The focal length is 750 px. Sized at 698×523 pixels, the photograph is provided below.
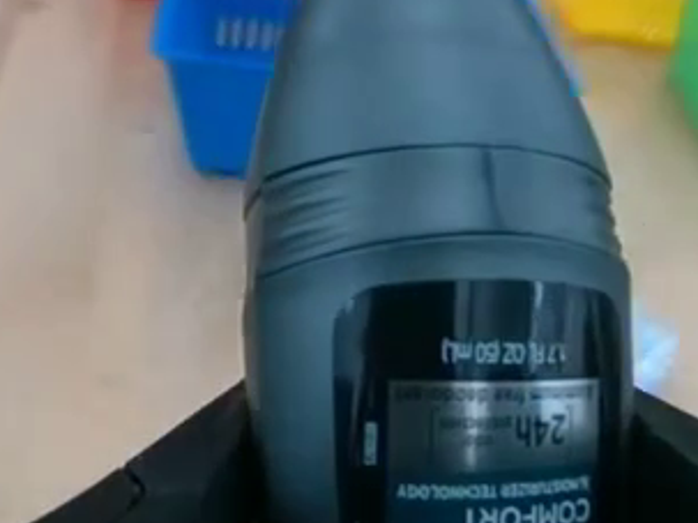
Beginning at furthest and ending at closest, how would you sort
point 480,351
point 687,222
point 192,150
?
point 687,222 → point 192,150 → point 480,351

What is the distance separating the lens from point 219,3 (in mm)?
337

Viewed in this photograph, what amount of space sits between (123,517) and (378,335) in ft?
0.092

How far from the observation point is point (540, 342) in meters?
0.073

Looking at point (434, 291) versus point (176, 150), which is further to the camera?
point (176, 150)

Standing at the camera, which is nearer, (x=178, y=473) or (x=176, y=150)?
(x=178, y=473)

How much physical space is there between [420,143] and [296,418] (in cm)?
3.0

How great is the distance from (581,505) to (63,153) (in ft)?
0.856

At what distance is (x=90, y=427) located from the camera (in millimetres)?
206

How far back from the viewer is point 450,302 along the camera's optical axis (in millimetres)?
71

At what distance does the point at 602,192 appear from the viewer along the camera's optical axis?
0.278 ft

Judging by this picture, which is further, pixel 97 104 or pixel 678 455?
pixel 97 104

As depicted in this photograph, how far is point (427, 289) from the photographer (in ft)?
0.234

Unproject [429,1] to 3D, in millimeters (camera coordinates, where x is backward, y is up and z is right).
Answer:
(-85, 29, 9)

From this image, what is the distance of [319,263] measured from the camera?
7.4 centimetres

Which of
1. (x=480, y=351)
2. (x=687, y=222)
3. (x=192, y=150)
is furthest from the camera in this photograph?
(x=687, y=222)

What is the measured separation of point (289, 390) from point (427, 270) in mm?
19

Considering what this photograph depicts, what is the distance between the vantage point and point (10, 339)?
0.730 feet

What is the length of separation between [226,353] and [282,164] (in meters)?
0.158

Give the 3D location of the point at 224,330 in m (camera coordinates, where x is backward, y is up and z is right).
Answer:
(-0.239, -0.022, -0.039)

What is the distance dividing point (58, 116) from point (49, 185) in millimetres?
45

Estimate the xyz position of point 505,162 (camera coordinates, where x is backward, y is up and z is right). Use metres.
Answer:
(-0.076, 0.010, 0.016)

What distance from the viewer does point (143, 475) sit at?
7.4cm
